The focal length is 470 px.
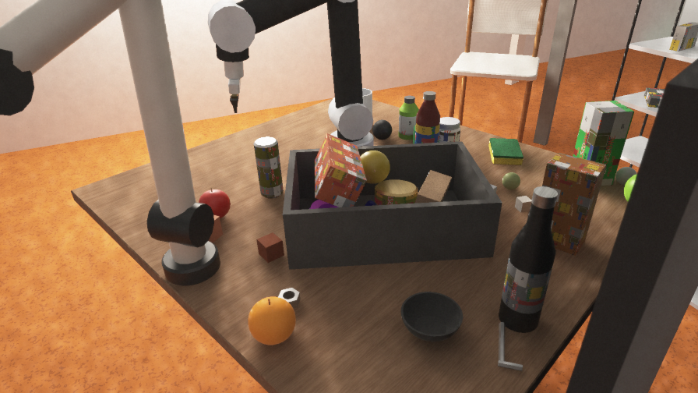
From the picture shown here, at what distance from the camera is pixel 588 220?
85.4 centimetres

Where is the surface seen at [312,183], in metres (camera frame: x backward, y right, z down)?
(-1.049, -0.081, -0.029)

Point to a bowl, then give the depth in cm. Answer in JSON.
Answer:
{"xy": [431, 316], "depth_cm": 74.1}

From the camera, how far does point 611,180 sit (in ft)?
3.542

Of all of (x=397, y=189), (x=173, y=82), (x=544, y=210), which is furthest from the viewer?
(x=397, y=189)

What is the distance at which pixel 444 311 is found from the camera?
73.7 cm

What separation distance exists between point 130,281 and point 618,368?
183.4cm

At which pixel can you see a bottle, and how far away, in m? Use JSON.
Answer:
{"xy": [407, 118], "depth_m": 1.305}

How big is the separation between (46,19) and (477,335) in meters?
0.717

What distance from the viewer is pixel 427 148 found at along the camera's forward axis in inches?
40.20

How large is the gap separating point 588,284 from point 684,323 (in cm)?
102.9

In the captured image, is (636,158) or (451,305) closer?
(451,305)

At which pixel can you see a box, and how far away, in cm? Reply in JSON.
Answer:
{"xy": [572, 198], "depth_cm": 82.4}

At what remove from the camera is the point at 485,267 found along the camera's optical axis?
0.845m

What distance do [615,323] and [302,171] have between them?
84.7 centimetres

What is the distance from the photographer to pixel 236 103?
1.086 m

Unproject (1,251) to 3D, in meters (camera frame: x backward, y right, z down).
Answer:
(-1.965, -1.463, 0.232)

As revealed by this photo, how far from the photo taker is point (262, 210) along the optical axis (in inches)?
40.73

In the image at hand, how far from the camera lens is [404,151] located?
3.352ft

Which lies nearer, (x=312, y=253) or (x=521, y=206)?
(x=312, y=253)
